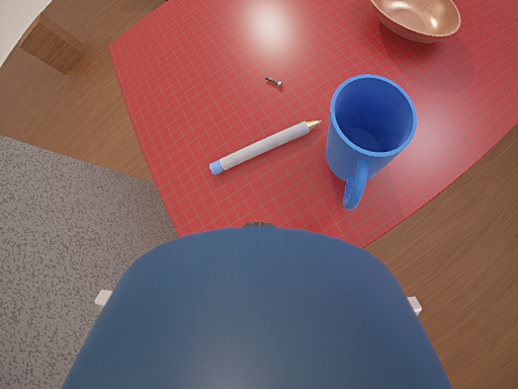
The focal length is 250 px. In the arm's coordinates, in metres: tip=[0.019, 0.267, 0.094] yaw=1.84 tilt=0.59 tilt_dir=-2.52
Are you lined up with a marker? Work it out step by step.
Marker: pixel (262, 146)
Going straight down, the gripper lands at: (291, 226)
Gap right in the picture ≈ -0.033 m
Gap up in the picture ≈ 0.091 m
Picture right, in the arm's axes = (cos(yaw), sin(yaw)) = (cos(1.84), sin(1.84)) = (-0.266, 0.964)
Picture up, in the arm's axes = (-sin(yaw), cos(yaw)) = (-0.964, -0.266)
Move = gap right · picture right + gap up · picture up = -0.033 · (-0.266, 0.964) + 0.091 · (-0.964, -0.266) = (-0.079, -0.056) m
Target = tip + move = (0.019, 0.267) + (-0.079, -0.056) = (-0.060, 0.211) m
Length of the move = √((-0.079)² + (-0.056)²) = 0.097 m
Lined up (within 0.02 m)? 0.097 ≥ 0.02, so no
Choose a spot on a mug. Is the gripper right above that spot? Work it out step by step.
Mug: pixel (370, 128)
Going straight down, the gripper lands at: (291, 226)
Gap right in the picture ≈ 0.093 m
Gap up in the picture ≈ 0.110 m
Picture right, in the arm's axes = (cos(yaw), sin(yaw)) = (cos(1.84), sin(1.84)) = (-0.266, 0.964)
Picture up, in the arm's axes = (-sin(yaw), cos(yaw)) = (-0.964, -0.266)
Move = gap right · picture right + gap up · picture up = 0.093 · (-0.266, 0.964) + 0.110 · (-0.964, -0.266) = (-0.131, 0.060) m
Target = tip + move = (0.019, 0.267) + (-0.131, 0.060) = (-0.112, 0.327) m
Length of the move = √((-0.131)² + 0.060²) = 0.144 m
Lined up (within 0.02 m)? 0.144 ≥ 0.02, so no
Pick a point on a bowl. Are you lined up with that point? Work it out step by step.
Bowl: pixel (419, 18)
Going straight down, the gripper lands at: (291, 226)
Gap right in the picture ≈ 0.211 m
Gap up in the picture ≈ 0.313 m
Picture right, in the arm's axes = (cos(yaw), sin(yaw)) = (cos(1.84), sin(1.84)) = (-0.266, 0.964)
Picture up, in the arm's axes = (-sin(yaw), cos(yaw)) = (-0.964, -0.266)
Move = gap right · picture right + gap up · picture up = 0.211 · (-0.266, 0.964) + 0.313 · (-0.964, -0.266) = (-0.358, 0.120) m
Target = tip + move = (0.019, 0.267) + (-0.358, 0.120) = (-0.339, 0.387) m
Length of the move = √((-0.358)² + 0.120²) = 0.378 m
Lined up (within 0.02 m)? 0.378 ≥ 0.02, so no
